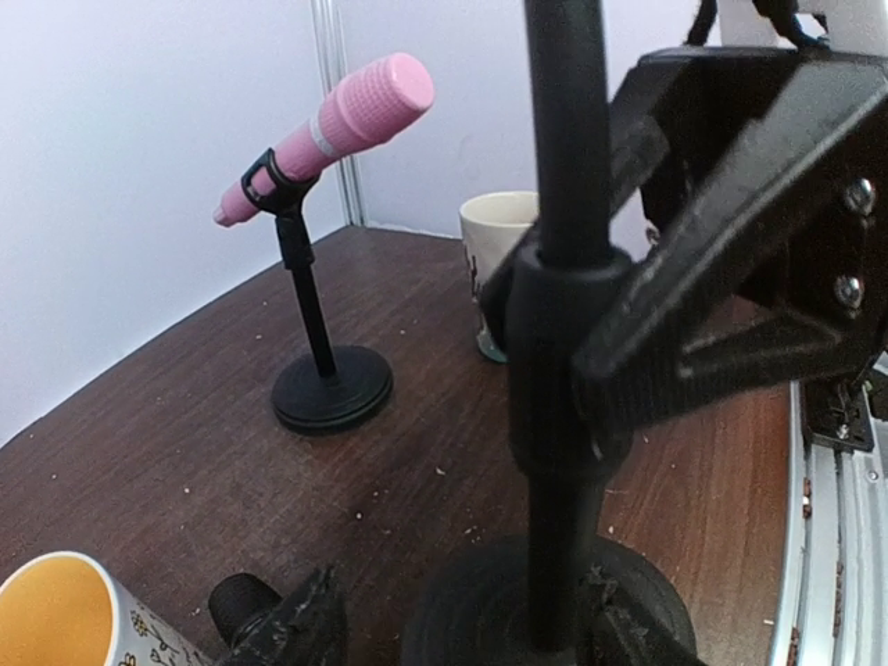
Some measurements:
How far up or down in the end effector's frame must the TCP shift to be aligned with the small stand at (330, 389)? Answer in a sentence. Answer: In the end effector's frame, the vertical correction needed to align with the small stand at (330, 389) is 0.105 m down.
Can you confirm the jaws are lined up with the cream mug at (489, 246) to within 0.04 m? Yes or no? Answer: yes
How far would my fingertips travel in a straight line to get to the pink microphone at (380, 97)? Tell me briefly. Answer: Something like 0.218 m.
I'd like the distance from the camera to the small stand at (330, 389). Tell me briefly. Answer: Depth: 0.387 m.
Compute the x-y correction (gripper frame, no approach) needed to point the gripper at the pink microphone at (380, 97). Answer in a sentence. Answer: Move the gripper 0.041 m left and 0.115 m up.
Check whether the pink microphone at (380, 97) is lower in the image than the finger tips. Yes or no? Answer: No.
